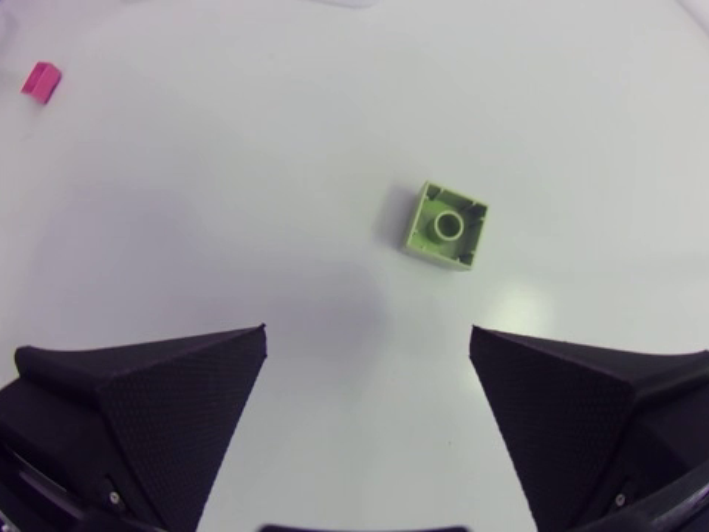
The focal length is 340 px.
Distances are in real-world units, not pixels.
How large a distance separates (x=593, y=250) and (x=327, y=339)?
0.522ft

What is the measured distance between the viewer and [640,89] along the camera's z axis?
169mm

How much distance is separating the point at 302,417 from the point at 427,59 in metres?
0.210

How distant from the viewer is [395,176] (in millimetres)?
164

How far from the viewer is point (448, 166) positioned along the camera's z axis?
16.4 cm

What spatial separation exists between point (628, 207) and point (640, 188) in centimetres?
2.3

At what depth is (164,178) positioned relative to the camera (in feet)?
0.537

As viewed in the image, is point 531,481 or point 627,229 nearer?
point 531,481

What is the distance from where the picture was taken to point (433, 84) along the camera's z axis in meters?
0.167

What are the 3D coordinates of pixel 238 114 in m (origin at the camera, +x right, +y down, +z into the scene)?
(-0.066, -0.083, 0.166)

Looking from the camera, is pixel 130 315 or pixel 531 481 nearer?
pixel 531 481

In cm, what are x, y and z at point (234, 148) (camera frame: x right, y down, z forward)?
(-6.5, -6.2, 16.5)

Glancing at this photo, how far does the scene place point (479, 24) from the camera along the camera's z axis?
0.558 feet

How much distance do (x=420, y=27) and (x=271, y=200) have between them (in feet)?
0.469

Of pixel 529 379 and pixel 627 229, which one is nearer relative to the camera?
pixel 529 379

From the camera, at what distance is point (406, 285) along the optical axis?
16.1cm

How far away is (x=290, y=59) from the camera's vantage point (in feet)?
0.551

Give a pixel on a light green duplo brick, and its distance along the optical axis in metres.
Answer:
(448,223), 0.148 metres
